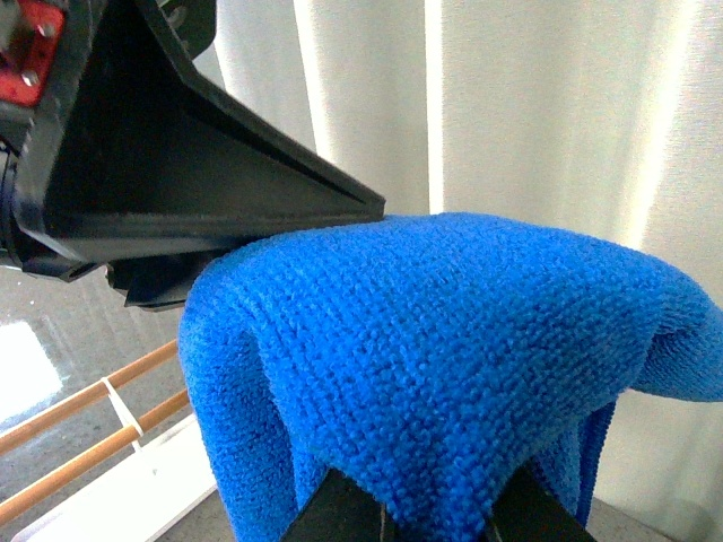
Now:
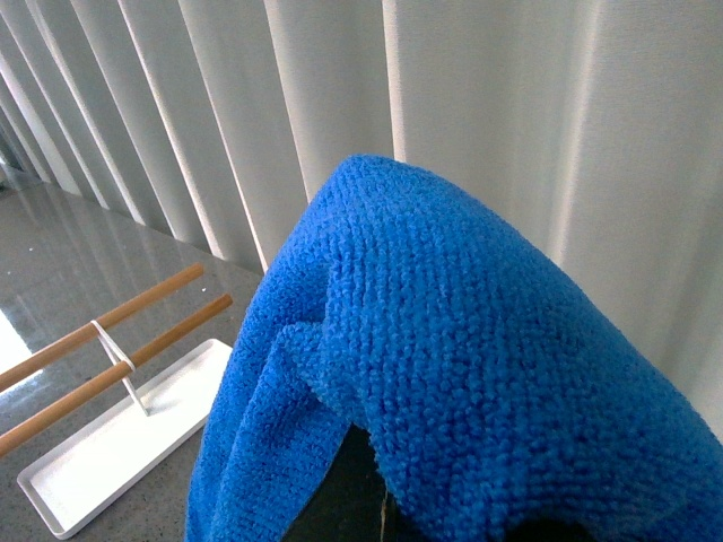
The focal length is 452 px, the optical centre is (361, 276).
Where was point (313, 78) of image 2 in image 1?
[349, 134]
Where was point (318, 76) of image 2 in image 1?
[353, 132]
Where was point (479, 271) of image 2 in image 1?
moved
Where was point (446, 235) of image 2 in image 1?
moved
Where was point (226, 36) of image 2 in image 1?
[261, 87]
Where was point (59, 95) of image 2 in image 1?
hidden
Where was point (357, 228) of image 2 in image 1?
moved
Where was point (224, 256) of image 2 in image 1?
hidden
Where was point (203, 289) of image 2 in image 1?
hidden
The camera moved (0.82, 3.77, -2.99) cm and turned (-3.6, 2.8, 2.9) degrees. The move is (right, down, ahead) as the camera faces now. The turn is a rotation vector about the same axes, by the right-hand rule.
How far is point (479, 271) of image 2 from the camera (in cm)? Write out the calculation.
Match in image 1: it moved, so can't triangulate
Depth by eye ≈ 7.1 cm
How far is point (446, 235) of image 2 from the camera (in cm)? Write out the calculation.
Match in image 1: it moved, so can't triangulate
Depth by eye ≈ 7.7 cm
